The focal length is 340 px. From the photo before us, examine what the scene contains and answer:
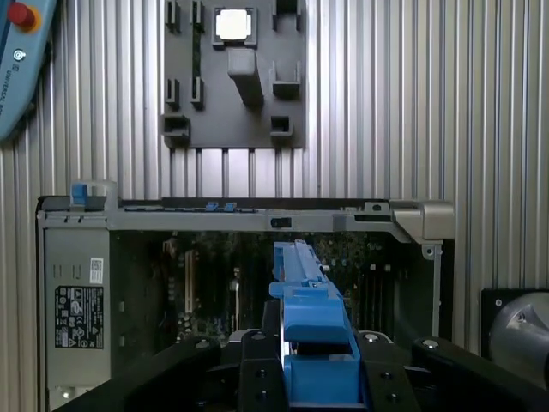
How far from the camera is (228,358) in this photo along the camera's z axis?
10.9 centimetres

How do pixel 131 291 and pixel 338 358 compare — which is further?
pixel 131 291

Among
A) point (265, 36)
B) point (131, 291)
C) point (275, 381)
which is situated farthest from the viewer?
point (265, 36)

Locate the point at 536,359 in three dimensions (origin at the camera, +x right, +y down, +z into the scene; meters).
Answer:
(0.337, 0.191, 0.432)

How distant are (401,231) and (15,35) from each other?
0.557 meters

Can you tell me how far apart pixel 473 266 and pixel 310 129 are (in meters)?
0.317

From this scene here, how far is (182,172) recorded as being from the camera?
1.633ft

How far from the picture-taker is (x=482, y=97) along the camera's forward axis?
19.24 inches

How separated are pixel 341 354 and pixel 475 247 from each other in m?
0.480

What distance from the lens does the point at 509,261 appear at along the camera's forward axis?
1.637 ft

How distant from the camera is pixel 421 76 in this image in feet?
1.611

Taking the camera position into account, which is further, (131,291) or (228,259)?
(228,259)

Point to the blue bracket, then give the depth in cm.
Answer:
(313, 330), 10.9 cm

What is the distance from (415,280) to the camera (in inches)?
16.01

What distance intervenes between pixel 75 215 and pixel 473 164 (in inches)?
20.30

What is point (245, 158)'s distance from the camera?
0.497m

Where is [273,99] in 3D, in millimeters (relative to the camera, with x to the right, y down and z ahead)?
(-1, -160, 488)

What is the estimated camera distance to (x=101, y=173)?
0.498m
